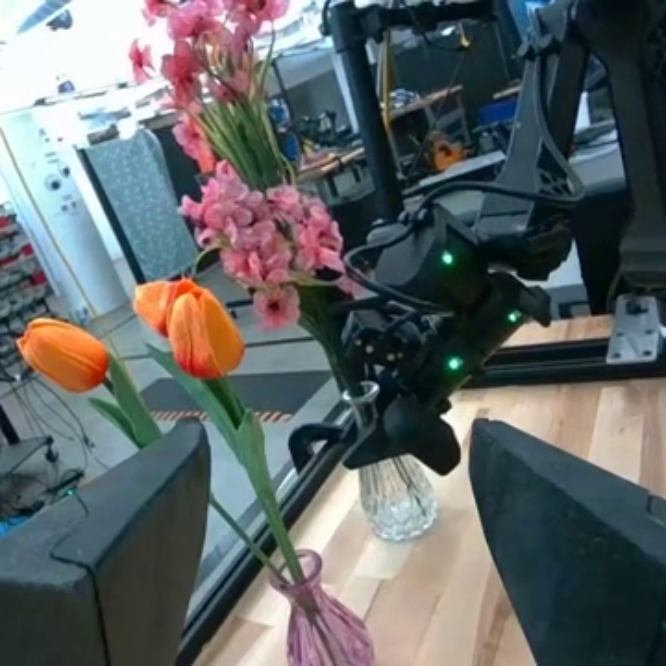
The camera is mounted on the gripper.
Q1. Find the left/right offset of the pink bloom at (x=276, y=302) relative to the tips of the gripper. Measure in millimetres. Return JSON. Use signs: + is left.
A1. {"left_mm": 20}

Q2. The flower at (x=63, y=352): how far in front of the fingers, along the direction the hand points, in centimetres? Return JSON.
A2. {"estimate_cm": 18.2}

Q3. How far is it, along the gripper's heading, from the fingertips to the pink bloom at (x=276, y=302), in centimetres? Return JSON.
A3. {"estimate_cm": 31.7}

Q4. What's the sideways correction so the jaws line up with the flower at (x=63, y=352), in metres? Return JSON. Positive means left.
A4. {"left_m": 0.123}

